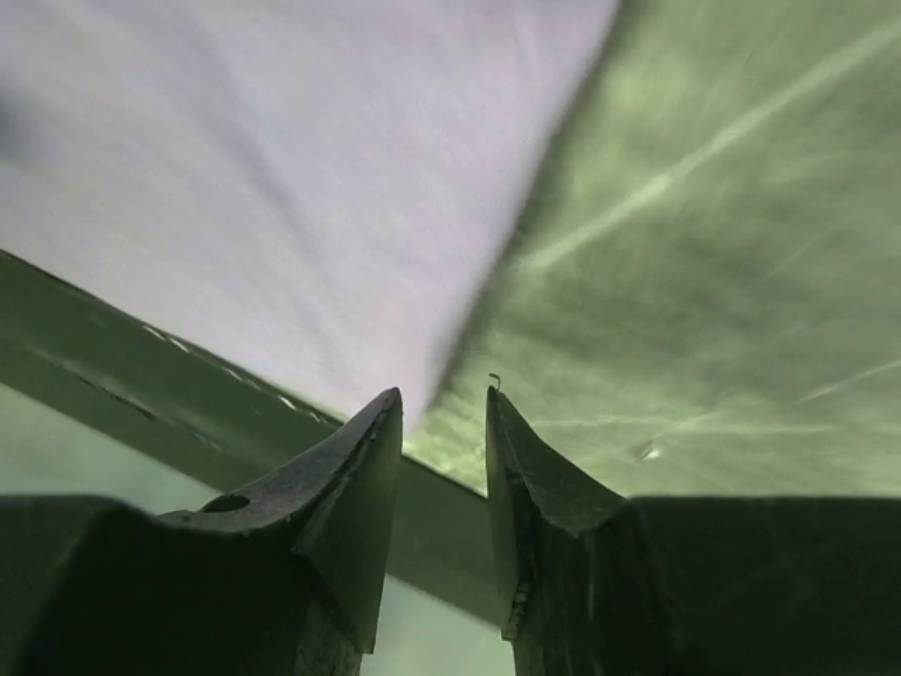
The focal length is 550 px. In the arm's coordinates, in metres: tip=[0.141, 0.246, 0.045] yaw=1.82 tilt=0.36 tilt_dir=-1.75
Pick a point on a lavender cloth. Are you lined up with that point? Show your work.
Lavender cloth: at (289, 182)
Where the gripper would land: (480, 327)
Offset right in the image ≈ -0.058 m
Offset up in the image ≈ 0.041 m
Image right, in the arm's axes = (cos(yaw), sin(yaw)) = (cos(1.82), sin(1.82)) = (-0.247, 0.969)
Image up, in the arm's axes = (-sin(yaw), cos(yaw)) = (-0.969, -0.247)
Move = offset right × image right + offset up × image up = -0.058 × (-0.247, 0.969) + 0.041 × (-0.969, -0.247) = (-0.025, -0.066) m
Goal = tip + move = (0.141, 0.246) + (-0.025, -0.066) = (0.116, 0.180) m
Length of the move = √((-0.025)² + (-0.066)²) = 0.071 m
Lined up (within 0.02 m)? 0.071 ≥ 0.02, so no
